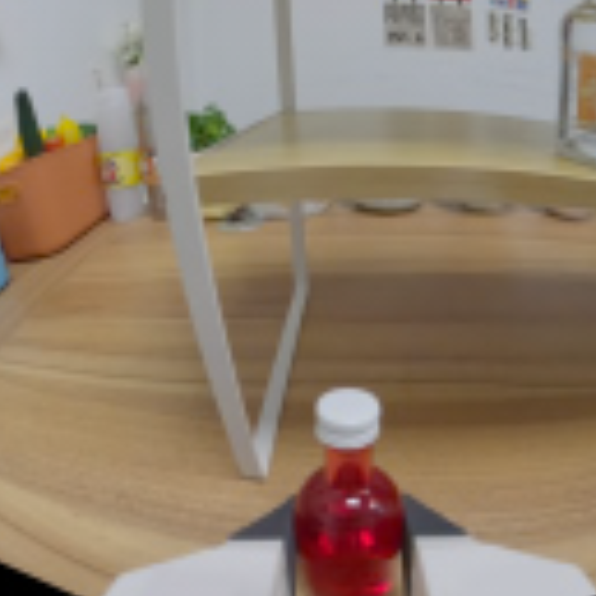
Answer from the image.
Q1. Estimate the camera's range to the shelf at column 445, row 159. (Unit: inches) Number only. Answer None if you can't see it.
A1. 4.4

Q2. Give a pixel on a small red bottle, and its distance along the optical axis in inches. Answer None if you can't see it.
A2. column 348, row 529, 4.0 in

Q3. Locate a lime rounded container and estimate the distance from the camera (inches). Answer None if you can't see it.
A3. None

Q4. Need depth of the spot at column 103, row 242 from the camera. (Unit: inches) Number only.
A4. 21.3

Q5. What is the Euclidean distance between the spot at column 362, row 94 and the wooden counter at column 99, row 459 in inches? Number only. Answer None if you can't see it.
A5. 73.2

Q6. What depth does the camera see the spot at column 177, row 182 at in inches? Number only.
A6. 4.6

